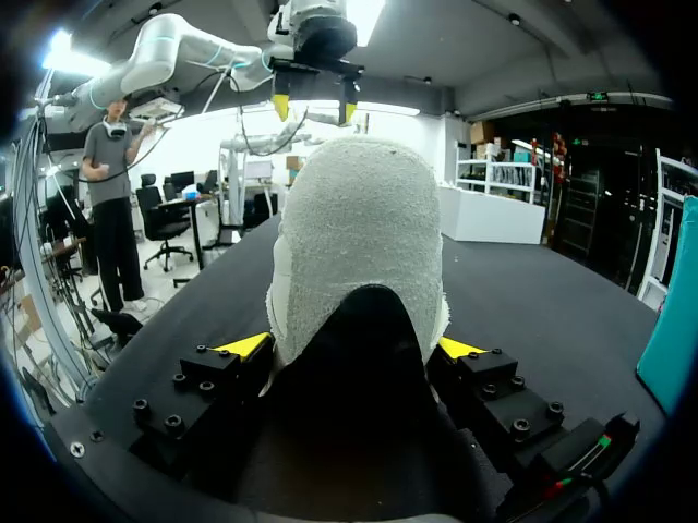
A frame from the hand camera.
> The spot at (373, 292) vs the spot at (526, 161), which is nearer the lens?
That would be the spot at (373, 292).
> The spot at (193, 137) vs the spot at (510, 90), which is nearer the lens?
That would be the spot at (510, 90).
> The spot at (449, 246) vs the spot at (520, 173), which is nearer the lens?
That would be the spot at (449, 246).
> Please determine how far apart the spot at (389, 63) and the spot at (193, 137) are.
Somewhere around 4.47 metres.
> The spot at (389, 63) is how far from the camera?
3.26 metres, roughly.
